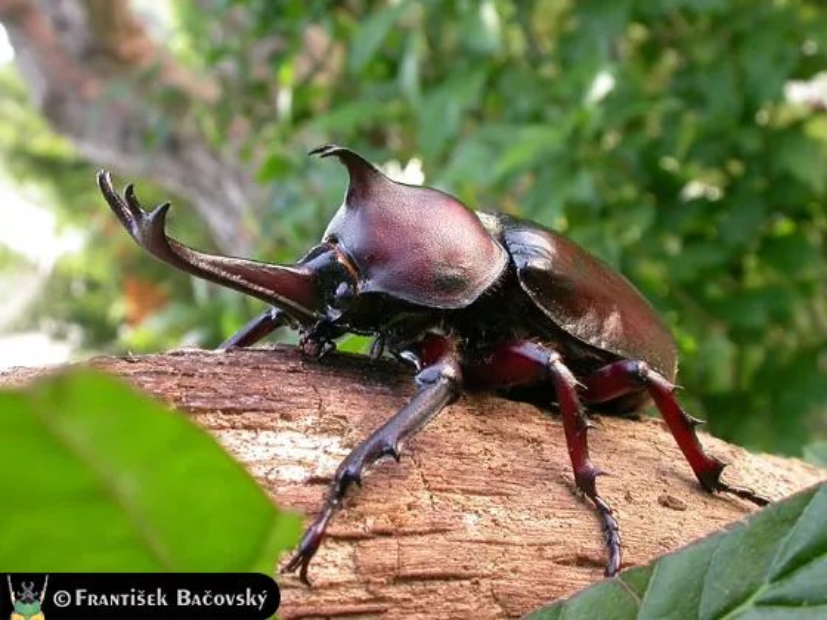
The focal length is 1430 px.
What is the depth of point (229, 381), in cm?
11.7
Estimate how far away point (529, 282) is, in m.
0.140
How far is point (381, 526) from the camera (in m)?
0.109
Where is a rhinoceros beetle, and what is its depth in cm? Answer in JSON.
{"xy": [458, 322], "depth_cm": 13.9}
